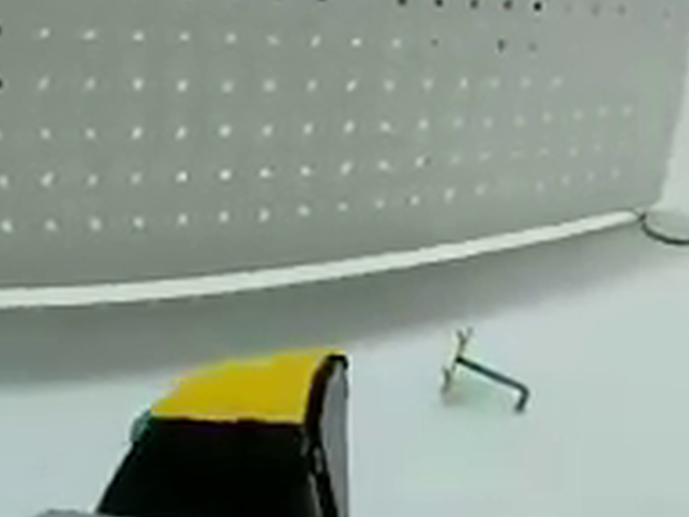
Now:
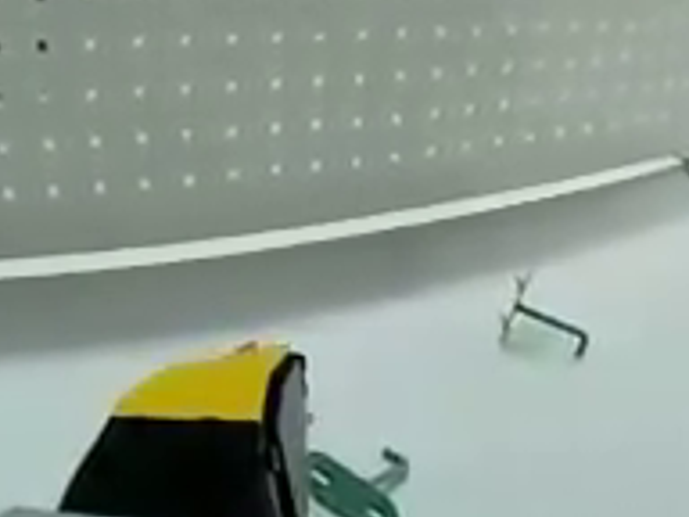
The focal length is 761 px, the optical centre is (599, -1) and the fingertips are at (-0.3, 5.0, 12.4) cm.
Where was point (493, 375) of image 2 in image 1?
[438, 426]
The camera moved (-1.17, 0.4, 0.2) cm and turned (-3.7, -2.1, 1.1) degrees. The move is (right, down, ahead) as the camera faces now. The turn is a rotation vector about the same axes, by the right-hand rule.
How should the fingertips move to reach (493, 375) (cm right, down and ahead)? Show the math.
Same point in image 1: (438, 426)
Lens distortion: too large to triangulate
Depth by eye ≈ 32.9 cm
Right of the camera ≈ -5.0 cm
Down from the camera ≈ 17.9 cm
From the fingertips = (right, down, depth) - fingertips = (-5.0, 17.9, 32.9) - (-0.3, 5.0, 12.4) = (-4.7, 12.9, 20.5) cm
Would closing now pinch that exact spot? no
